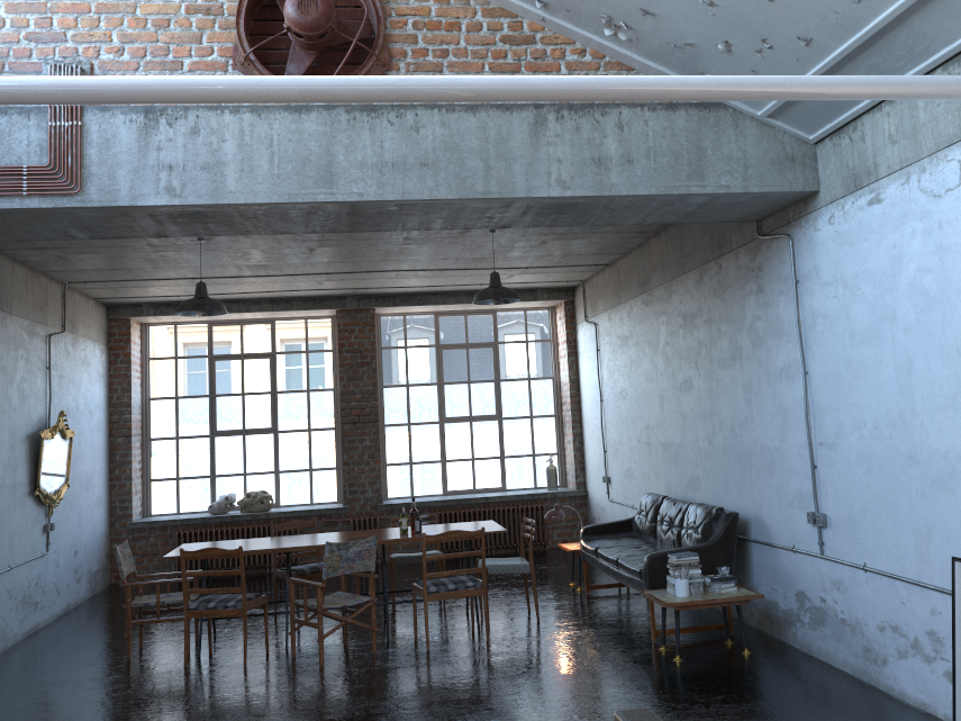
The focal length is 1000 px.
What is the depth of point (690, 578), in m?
8.096
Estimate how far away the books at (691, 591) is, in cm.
808.0
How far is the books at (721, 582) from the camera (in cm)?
809.6
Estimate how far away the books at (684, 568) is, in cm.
811.7
